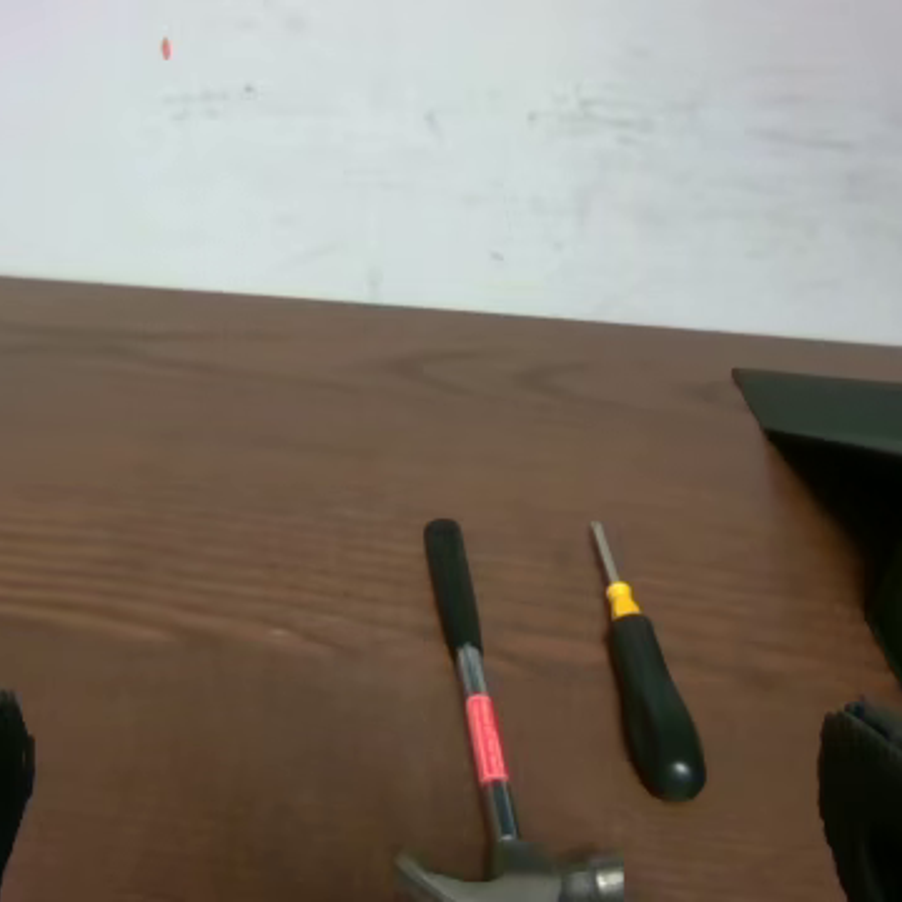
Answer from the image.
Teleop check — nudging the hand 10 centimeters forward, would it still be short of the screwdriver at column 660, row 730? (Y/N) Y.
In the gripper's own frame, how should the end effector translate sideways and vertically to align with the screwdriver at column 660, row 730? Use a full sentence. Move the gripper 8.0 centimeters to the right and 13.7 centimeters down.
